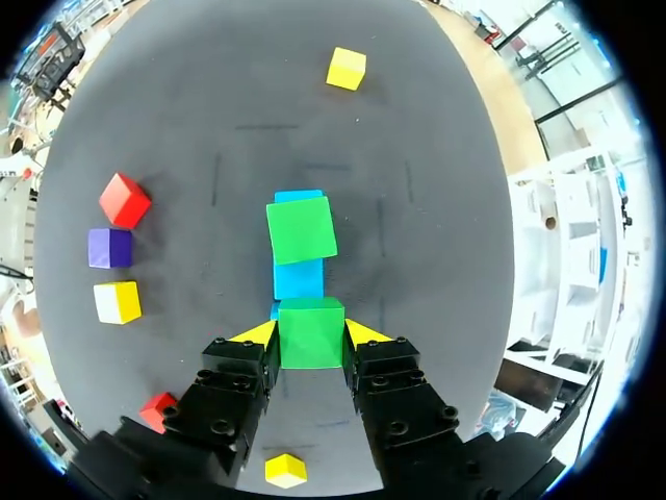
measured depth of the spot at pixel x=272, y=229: 100 mm.
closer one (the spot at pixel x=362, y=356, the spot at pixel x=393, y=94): The spot at pixel x=362, y=356.
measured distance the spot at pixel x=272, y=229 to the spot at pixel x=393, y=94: 200 mm.
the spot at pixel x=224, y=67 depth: 156 mm.
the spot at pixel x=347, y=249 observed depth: 166 mm.
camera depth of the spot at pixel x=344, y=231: 166 mm.
